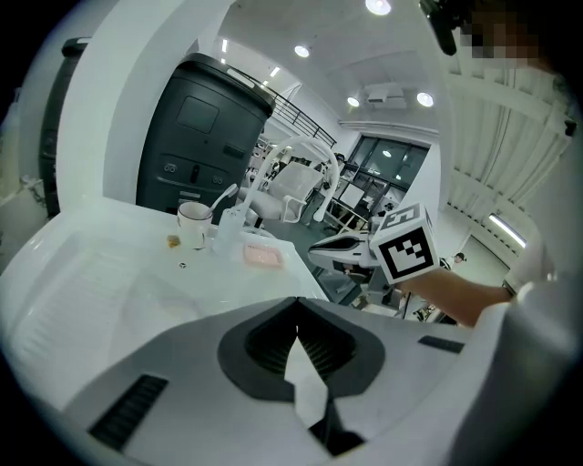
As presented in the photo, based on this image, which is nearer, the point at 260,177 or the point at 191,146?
the point at 260,177

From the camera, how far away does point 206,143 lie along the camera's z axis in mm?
481

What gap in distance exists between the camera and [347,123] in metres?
5.165

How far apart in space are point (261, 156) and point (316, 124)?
2.864m

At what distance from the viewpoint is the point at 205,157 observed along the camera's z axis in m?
0.513

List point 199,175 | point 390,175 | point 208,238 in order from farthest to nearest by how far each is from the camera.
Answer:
1. point 390,175
2. point 199,175
3. point 208,238

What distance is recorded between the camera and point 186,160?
468 mm

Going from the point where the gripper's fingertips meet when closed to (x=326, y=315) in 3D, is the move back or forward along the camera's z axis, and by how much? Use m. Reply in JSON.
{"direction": "back", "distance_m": 0.034}

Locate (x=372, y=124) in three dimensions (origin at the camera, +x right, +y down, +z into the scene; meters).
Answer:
(3.194, -4.397, 4.326)

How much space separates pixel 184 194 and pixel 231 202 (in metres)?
0.274

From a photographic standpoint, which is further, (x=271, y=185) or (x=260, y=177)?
(x=271, y=185)

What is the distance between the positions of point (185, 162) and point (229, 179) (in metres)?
0.235

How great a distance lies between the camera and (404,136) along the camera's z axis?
3.558 metres

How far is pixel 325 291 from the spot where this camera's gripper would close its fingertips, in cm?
99.9

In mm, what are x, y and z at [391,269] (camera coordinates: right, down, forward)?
(113, 45, 137)

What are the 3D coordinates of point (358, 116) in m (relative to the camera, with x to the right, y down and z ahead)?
(2.808, -5.006, 4.639)

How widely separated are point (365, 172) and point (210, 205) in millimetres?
6175

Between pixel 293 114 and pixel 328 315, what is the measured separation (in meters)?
6.546

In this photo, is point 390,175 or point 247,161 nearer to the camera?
point 247,161

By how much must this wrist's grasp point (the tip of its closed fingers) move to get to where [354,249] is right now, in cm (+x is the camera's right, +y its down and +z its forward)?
(8.4, -2.5, 8.8)

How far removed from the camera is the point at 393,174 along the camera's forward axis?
4.281 metres

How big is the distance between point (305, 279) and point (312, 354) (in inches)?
12.89

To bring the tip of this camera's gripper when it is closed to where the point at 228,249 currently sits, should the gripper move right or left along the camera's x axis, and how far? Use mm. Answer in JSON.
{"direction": "left", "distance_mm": 177}

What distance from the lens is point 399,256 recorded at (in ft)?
0.420

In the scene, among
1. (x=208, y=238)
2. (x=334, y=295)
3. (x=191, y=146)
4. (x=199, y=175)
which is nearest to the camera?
(x=208, y=238)

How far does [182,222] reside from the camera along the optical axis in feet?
0.780

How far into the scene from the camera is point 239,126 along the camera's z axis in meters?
0.525
